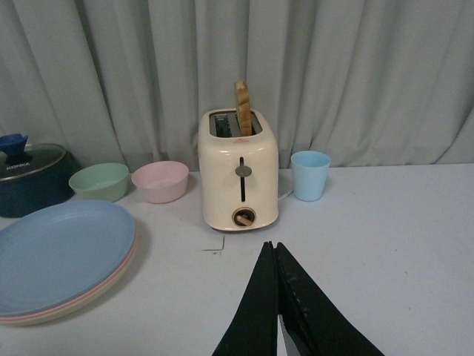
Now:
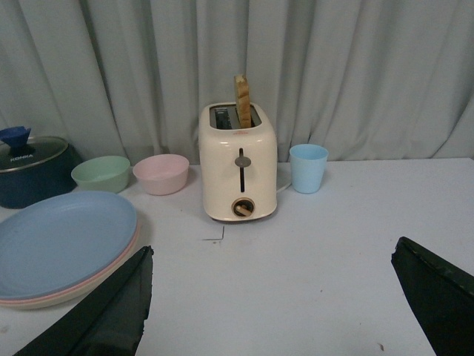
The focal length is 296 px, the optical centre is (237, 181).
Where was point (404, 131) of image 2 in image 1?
[407, 137]
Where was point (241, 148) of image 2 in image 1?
[241, 157]
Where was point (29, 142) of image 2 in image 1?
[26, 149]
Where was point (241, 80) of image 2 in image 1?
[242, 87]
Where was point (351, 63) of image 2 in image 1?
[353, 68]
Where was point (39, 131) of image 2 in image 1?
[37, 138]
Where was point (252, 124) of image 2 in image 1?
[253, 132]
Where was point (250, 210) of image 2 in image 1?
[251, 219]
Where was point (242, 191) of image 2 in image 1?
[243, 201]
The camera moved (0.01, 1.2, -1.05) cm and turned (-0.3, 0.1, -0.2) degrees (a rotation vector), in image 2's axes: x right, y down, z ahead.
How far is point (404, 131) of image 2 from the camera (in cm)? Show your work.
Match in image 1: (407, 137)
Lens distortion: small
Corrected for the turn = (407, 137) rotated by (0.3, -0.1, 0.2) degrees = (407, 136)
Disparity in y = 136 - 131 = 5 px, too small to triangulate
Depth ~ 67.3 cm
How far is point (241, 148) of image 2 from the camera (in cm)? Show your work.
Match in image 1: (241, 157)
Lens distortion: small
Corrected for the turn = (241, 157) rotated by (0.3, -0.1, 0.2) degrees = (241, 155)
Disparity in y = 155 - 148 = 7 px, too small to triangulate
Depth ~ 45.5 cm
